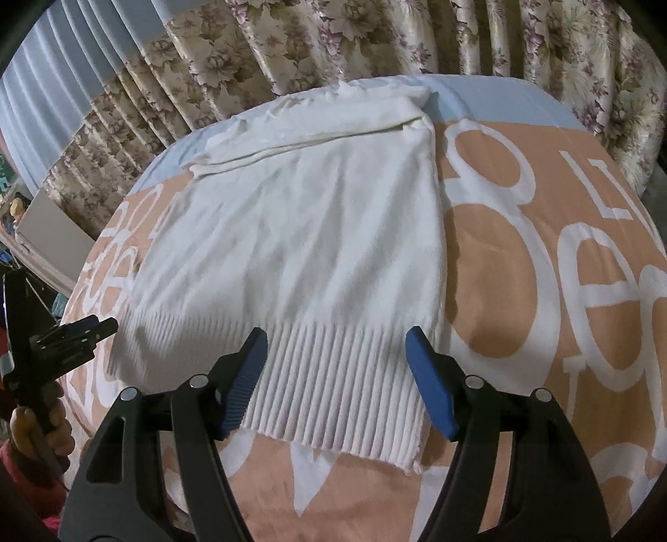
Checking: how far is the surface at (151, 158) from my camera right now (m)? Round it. Somewhere near 0.86 m.
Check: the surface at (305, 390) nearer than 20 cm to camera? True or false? true
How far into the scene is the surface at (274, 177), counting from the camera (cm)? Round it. Close to 30 cm.
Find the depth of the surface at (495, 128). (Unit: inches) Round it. Approximately 10 in.
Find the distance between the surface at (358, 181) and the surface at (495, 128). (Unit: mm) My estimate is 205 mm.
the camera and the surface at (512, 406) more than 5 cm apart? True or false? true
